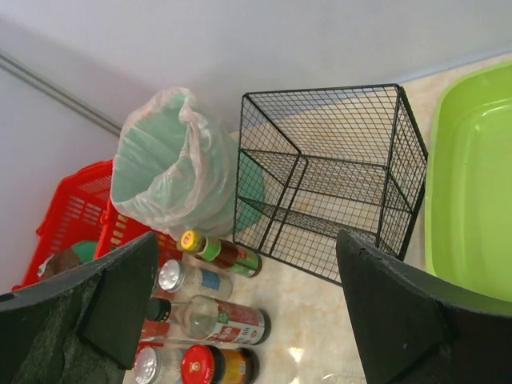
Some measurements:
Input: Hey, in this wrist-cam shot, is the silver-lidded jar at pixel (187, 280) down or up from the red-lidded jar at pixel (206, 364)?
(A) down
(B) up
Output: B
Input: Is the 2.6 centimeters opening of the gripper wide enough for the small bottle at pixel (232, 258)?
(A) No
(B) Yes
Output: A
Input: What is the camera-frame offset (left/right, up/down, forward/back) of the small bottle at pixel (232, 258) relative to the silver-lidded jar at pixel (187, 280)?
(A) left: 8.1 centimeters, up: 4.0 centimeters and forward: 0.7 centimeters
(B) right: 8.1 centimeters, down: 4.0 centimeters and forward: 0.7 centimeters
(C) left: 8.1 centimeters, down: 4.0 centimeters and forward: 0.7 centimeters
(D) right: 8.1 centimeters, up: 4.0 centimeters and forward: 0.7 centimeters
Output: D
